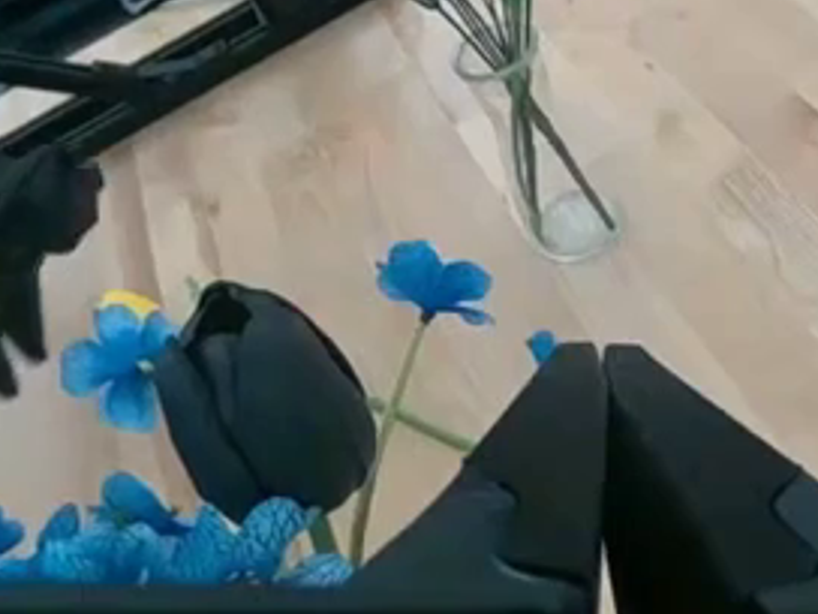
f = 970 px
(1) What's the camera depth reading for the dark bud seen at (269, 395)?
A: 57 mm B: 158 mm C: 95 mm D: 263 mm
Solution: B
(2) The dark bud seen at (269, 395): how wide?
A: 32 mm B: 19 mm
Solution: A
